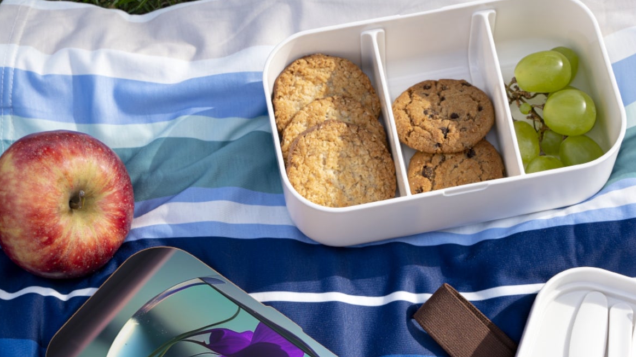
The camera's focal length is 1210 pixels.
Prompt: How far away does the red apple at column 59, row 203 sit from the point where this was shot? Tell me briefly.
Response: It's about 61.4 centimetres away.

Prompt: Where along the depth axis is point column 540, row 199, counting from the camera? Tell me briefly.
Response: Close to 63.0 centimetres.

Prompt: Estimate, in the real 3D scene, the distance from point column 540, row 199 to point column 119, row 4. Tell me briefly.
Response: ~27.6 centimetres

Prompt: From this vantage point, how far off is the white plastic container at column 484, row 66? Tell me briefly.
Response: 64.9 centimetres or so.

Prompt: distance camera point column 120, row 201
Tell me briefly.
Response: 63.4 centimetres, roughly.

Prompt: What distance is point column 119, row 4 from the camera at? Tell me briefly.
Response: The depth is 71.2 centimetres.

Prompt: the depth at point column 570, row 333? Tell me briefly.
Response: Depth: 61.6 centimetres.

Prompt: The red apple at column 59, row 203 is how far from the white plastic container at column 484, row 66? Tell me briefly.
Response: ~23.6 centimetres

